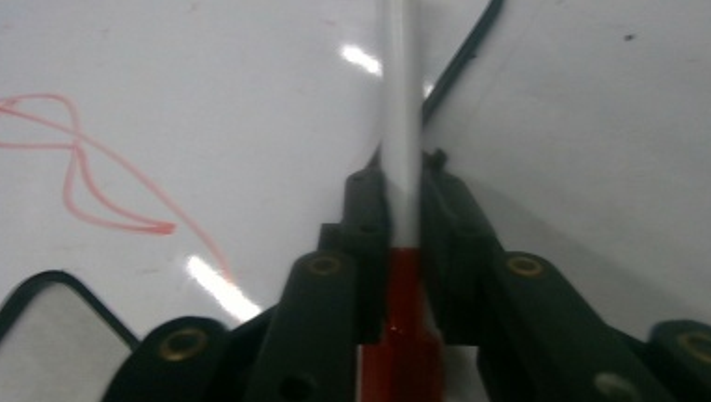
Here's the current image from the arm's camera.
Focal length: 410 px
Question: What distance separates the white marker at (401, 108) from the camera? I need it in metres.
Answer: 0.095 m

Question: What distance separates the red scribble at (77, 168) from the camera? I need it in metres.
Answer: 0.145 m

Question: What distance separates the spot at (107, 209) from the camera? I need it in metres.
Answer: 0.138 m

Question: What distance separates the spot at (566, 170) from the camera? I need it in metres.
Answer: 0.106 m

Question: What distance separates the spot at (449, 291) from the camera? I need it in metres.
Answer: 0.076 m

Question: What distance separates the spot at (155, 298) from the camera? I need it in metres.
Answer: 0.126 m

